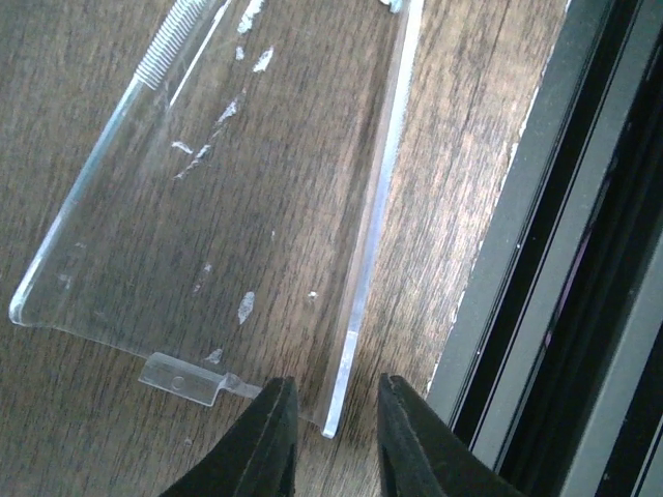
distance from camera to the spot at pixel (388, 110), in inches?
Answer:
The spot at pixel (388, 110) sits about 4.0 in away.
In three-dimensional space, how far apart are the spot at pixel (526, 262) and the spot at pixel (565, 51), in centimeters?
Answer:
About 5.8 cm.
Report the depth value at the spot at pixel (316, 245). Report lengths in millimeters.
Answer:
Estimated at 107 mm.
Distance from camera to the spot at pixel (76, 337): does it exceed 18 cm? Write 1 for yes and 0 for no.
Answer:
0
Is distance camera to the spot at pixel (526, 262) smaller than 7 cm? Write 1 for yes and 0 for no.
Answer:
0
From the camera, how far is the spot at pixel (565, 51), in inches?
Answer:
Depth: 4.3 in.
